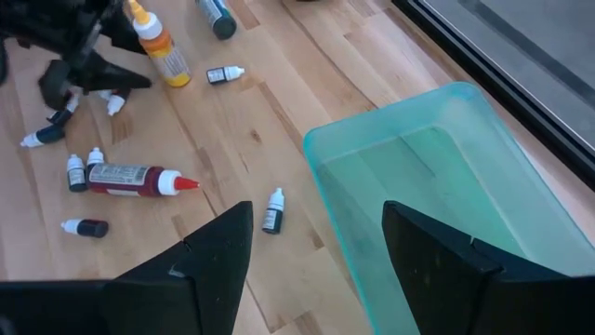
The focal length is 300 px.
Input: In the camera image, which side of the orange-capped bottle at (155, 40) is the hand on: right or left?
Output: Right.
Input: Answer right or left: where is the white cap at (168, 176) relative to the translucent teal tray at (426, 153) in the photo?
Output: Left.
Input: To head to the orange-capped bottle, should the translucent teal tray at (426, 153) move down or up in the image?
Output: Up.
Input: For the white cap at (168, 176) to reach the orange-capped bottle, which vertical direction in the image does it need to move?
Output: Up.
